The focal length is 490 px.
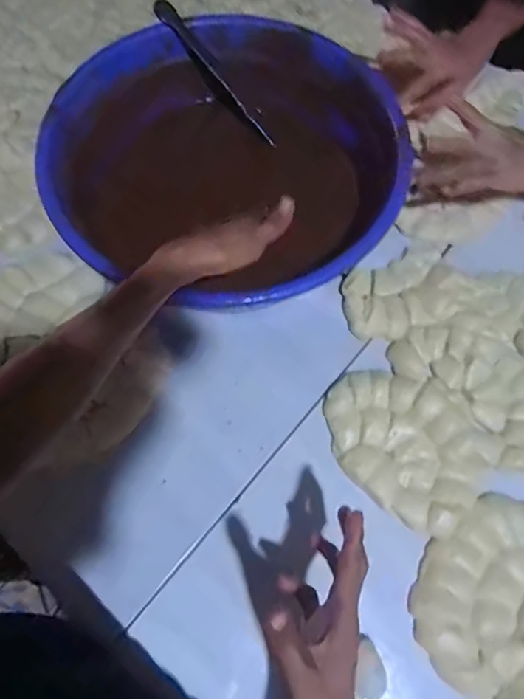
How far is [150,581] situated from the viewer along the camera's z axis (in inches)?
20.67

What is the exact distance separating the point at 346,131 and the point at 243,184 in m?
0.167

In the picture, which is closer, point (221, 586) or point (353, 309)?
point (221, 586)

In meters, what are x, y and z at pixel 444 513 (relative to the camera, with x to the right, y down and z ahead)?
(0.197, 0.175, 0.537)

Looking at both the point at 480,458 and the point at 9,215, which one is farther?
the point at 9,215

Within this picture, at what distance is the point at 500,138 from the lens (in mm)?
523

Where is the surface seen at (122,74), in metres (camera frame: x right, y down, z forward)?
(-0.182, -0.359, 0.610)

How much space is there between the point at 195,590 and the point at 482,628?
291mm

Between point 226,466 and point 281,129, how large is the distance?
0.480m

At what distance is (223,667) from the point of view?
1.651ft

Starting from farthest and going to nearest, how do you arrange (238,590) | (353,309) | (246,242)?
(353,309) > (238,590) > (246,242)

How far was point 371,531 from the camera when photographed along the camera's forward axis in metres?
0.547

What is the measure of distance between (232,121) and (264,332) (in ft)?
1.094

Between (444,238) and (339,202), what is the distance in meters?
0.158

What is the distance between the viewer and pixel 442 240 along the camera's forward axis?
0.665m

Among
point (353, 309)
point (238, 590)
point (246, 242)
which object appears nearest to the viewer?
point (246, 242)

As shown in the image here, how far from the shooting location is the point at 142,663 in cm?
49.4

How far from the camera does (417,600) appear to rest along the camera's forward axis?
0.513m

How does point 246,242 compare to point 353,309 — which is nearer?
point 246,242

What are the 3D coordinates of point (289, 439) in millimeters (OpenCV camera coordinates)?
(32, 104, 577)

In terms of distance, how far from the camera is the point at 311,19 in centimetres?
82.9

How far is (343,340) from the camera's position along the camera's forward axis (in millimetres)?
617

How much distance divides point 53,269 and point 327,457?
16.42 inches
